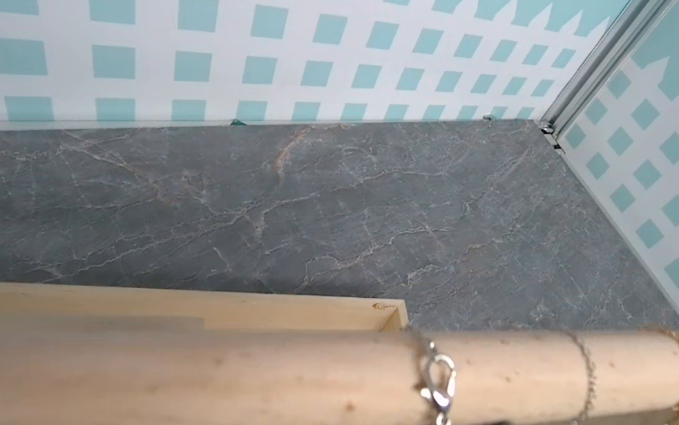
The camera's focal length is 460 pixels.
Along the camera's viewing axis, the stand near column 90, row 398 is 2.7 inches out.
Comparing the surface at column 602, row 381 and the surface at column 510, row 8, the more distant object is the surface at column 510, row 8.
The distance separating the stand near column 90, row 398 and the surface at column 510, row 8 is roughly 21.8 inches.
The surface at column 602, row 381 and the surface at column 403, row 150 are 17.2 inches apart.
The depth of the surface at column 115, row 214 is 14.5 inches.
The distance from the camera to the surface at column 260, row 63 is 17.9 inches.
